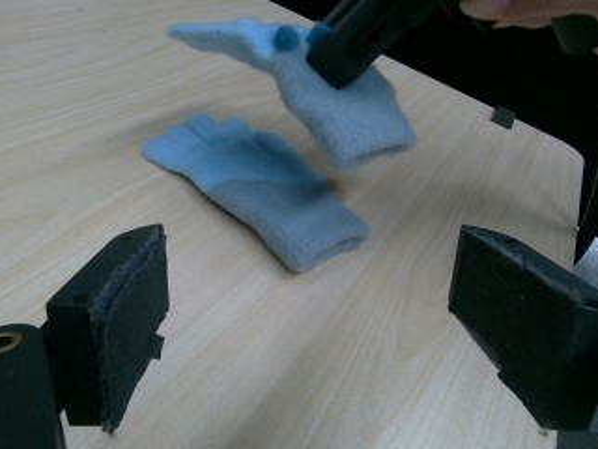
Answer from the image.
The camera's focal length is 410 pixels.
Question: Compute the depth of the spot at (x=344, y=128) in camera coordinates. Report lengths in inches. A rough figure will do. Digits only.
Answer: 7

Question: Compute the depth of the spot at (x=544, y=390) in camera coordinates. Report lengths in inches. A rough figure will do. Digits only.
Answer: 3

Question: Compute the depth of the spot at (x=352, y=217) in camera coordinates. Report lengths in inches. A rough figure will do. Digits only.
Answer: 9

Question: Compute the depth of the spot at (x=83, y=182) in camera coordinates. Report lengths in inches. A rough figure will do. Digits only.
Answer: 8

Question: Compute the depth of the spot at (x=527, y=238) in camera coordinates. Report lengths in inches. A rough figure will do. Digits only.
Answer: 11

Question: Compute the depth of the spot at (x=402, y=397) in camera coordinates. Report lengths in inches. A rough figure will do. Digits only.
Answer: 7

